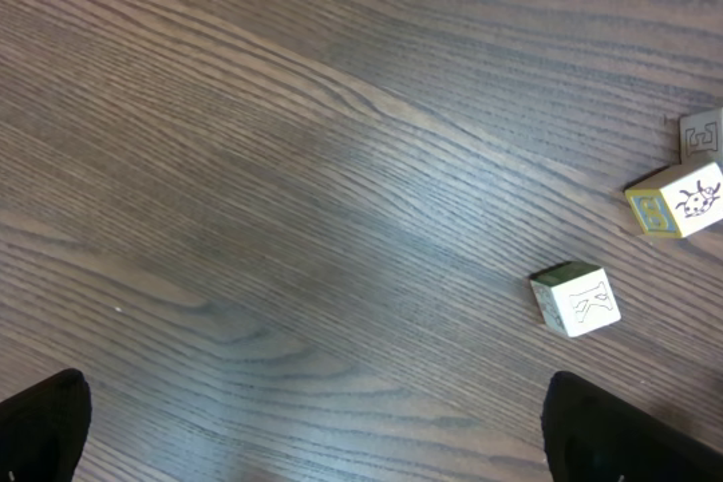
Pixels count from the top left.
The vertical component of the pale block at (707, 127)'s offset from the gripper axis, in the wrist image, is 25 millimetres up.
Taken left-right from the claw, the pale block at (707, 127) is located 214 millimetres to the right.
